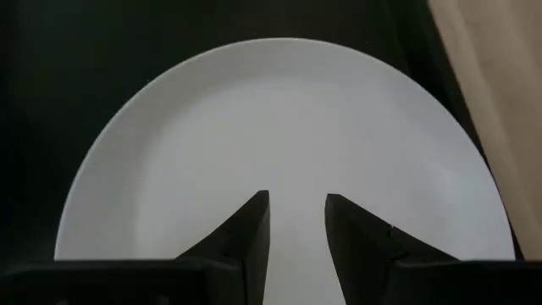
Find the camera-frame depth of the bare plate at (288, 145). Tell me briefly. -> Roughly 20.5 centimetres from the viewpoint.
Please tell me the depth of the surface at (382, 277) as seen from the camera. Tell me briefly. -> Its depth is about 6.1 centimetres.
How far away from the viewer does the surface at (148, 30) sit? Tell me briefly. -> The camera is 22.6 centimetres from the surface at (148, 30).
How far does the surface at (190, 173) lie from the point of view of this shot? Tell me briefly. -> About 19.6 centimetres.
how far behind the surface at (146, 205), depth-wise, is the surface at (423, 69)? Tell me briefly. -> I'd say 3.1 centimetres.
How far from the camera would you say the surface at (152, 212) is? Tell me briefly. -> Roughly 18.7 centimetres.
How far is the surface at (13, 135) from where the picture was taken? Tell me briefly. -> Around 20.0 centimetres.
